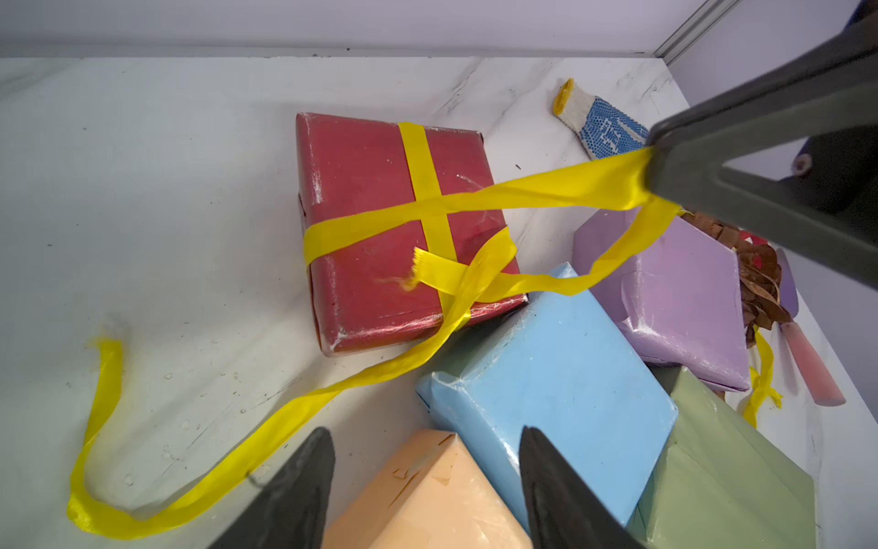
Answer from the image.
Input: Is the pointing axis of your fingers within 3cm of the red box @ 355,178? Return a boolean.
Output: False
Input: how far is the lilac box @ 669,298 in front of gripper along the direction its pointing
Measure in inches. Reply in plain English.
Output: The approach depth from the fingertips to the lilac box @ 669,298 is about 6.1in.
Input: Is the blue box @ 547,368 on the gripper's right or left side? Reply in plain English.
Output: From the hand's current position, the blue box @ 547,368 is to the right.
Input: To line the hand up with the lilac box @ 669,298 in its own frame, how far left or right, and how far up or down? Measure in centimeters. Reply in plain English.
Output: To line the gripper up with the lilac box @ 669,298 in its own frame, it should move 19.7cm to the right and 4.7cm down.
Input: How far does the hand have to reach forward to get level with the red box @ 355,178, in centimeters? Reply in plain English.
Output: Moving straight along its axis, the tool tip reaches the level of the red box @ 355,178 after 13.2cm.
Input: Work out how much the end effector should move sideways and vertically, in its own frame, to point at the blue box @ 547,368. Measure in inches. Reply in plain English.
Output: The in-plane displacement from the gripper axis to the blue box @ 547,368 amounts to 2.9in to the right and 2.1in down.
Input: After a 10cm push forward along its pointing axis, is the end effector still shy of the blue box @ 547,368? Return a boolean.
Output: False
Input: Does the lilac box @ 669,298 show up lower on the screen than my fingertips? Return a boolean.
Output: False.
